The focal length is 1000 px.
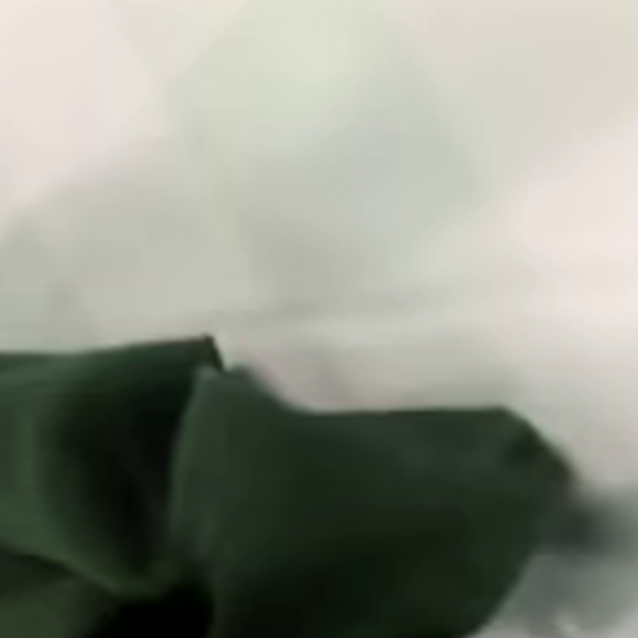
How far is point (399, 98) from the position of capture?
0.472 ft

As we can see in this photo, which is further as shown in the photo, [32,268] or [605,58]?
[32,268]

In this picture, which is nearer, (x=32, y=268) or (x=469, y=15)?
(x=469, y=15)

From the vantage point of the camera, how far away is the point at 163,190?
0.558 feet

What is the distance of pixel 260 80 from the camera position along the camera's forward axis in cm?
15.4

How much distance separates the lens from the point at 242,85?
156 millimetres

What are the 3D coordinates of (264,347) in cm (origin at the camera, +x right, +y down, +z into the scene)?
(-0.9, 0.5, 17.1)

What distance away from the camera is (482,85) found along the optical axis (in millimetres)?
138

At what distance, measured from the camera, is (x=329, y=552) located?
124 mm

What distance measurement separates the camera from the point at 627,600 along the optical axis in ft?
0.50

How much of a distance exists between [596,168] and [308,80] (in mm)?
44

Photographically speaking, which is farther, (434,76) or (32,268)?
(32,268)

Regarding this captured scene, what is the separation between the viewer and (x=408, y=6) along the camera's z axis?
13.9 centimetres

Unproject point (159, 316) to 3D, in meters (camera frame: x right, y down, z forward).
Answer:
(-0.029, 0.000, 0.180)

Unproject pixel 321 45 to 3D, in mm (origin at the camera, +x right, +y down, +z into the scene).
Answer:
(0, -39, 147)

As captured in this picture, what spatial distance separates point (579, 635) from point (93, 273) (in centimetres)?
10.5

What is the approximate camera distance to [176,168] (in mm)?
167

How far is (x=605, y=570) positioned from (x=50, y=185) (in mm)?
116

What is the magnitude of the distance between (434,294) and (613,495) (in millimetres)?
39

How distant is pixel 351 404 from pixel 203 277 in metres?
0.03

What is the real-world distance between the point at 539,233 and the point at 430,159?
0.02 m
